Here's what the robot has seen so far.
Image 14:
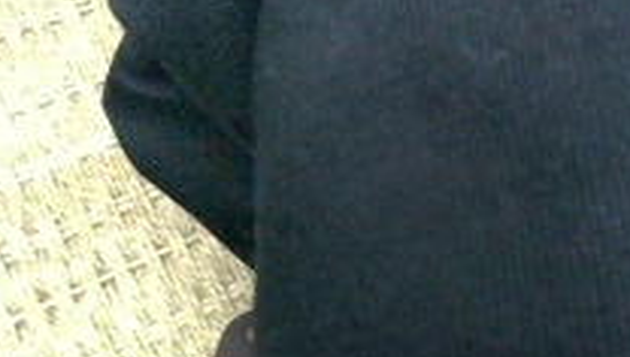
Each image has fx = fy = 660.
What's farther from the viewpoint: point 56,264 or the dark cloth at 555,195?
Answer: Point 56,264 lies farther out.
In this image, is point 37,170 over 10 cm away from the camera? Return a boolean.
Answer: true
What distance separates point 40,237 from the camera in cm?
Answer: I'd estimate 25.9 cm.
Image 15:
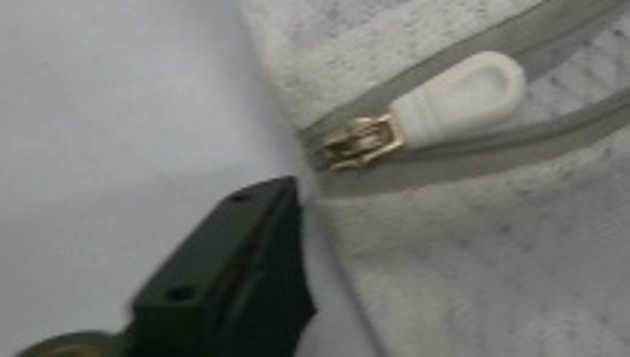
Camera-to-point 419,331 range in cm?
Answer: The depth is 11.6 cm.
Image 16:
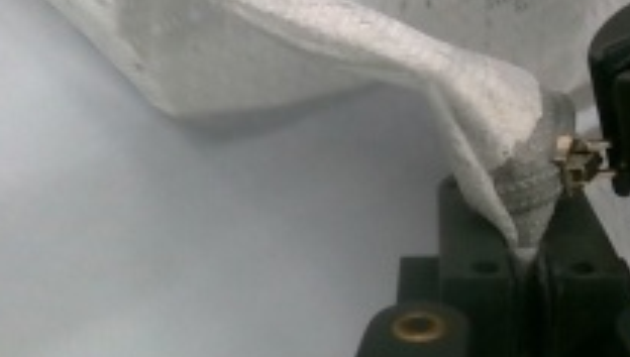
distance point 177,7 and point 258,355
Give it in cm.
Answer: Close to 7.4 cm.
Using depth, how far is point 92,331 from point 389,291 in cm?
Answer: They're about 6.5 cm apart.
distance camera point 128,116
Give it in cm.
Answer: I'd say 15.7 cm.
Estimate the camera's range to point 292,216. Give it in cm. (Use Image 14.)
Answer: About 6.7 cm.
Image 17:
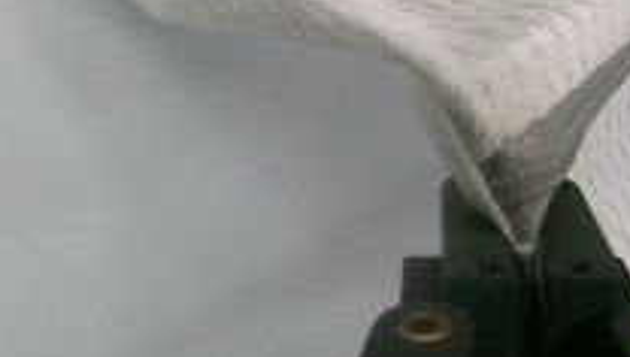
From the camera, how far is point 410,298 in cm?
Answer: Roughly 8.4 cm from the viewpoint.
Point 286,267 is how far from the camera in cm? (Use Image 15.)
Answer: Around 8.5 cm.
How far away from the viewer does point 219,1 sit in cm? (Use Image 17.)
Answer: It's about 14.6 cm away.
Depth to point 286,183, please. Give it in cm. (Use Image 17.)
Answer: 19.9 cm from the camera.
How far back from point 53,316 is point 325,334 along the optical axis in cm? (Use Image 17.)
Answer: 3.2 cm behind.
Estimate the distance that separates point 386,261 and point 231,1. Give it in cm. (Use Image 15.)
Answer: Around 5.6 cm.
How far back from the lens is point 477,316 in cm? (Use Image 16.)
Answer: The camera is 7.7 cm from point 477,316.
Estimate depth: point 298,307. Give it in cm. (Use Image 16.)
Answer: Its depth is about 15.3 cm.
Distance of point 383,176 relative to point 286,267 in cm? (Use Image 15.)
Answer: Around 3.9 cm, point to point.
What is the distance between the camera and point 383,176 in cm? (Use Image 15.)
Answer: Roughly 11.8 cm.
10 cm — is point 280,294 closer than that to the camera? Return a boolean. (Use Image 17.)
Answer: false
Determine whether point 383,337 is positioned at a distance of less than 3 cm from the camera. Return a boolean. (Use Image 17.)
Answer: false
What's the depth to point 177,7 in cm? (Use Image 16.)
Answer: That's 13.0 cm.
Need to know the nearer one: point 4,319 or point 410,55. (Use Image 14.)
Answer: That's point 410,55.
